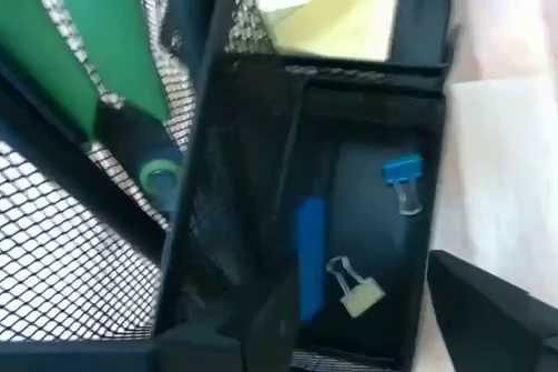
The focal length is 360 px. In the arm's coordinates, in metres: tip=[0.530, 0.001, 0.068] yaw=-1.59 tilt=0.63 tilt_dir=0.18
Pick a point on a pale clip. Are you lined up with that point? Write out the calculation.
Pale clip: pixel (353, 291)
Where the gripper would land if it went straight down: (372, 275)
Offset right in the picture ≈ -0.009 m
Offset up in the picture ≈ -0.006 m
Picture right, in the arm's axes = (cos(yaw), sin(yaw)) = (cos(-1.59), sin(-1.59)) = (-0.019, -1.000)
Picture up, in the arm's axes = (-sin(yaw), cos(yaw)) = (1.000, -0.019)
Move = offset right * picture right + offset up * picture up = -0.009 * (-0.019, -1.000) + (-0.006) * (1.000, -0.019) = (-0.006, 0.009) m
Goal = tip + move = (0.530, 0.001) + (-0.006, 0.009) = (0.524, 0.010) m
Distance to move = sqrt((-0.006)^2 + 0.009^2) = 0.011 m
Lined up (within 0.02 m)? 0.011 < 0.02, so yes
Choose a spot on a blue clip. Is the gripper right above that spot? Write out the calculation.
Blue clip: pixel (402, 177)
Where the gripper would land if it went straight down: (372, 275)
Offset right in the picture ≈ 0.014 m
Offset up in the picture ≈ 0.040 m
Picture right, in the arm's axes = (cos(yaw), sin(yaw)) = (cos(-1.59), sin(-1.59)) = (-0.019, -1.000)
Picture up, in the arm's axes = (-sin(yaw), cos(yaw)) = (1.000, -0.019)
Move = offset right * picture right + offset up * picture up = 0.014 * (-0.019, -1.000) + 0.040 * (1.000, -0.019) = (0.040, -0.015) m
Goal = tip + move = (0.530, 0.001) + (0.040, -0.015) = (0.570, -0.014) m
Distance to move = sqrt(0.040^2 + (-0.015)^2) = 0.043 m
Lined up (within 0.02 m)? 0.043 >= 0.02, so no
